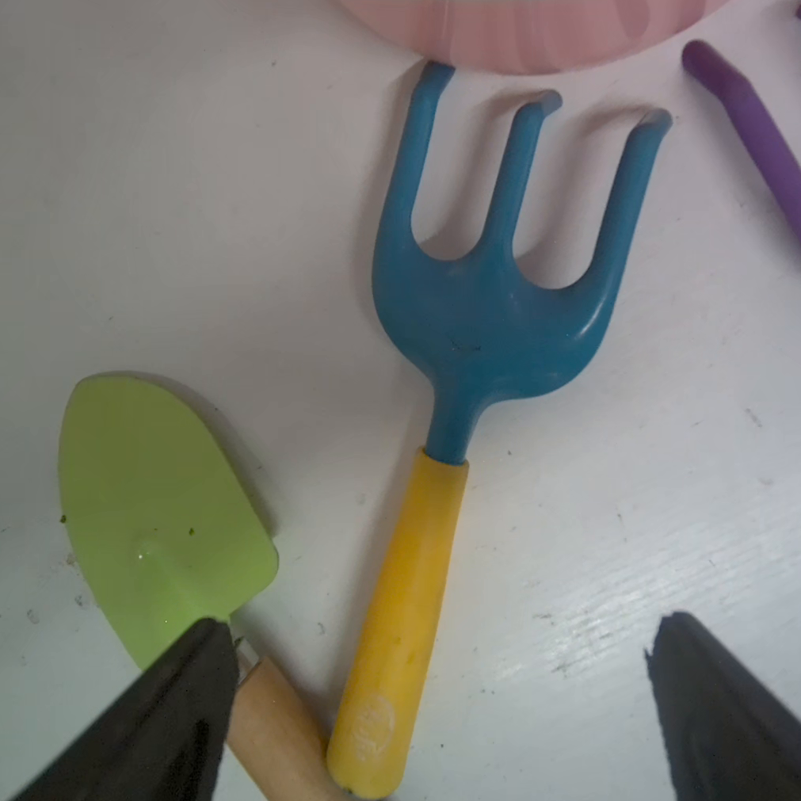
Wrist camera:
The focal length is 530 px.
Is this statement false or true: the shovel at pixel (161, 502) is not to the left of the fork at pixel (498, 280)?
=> False
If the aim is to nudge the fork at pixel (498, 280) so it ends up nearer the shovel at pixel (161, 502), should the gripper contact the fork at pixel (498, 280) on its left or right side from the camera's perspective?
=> Right
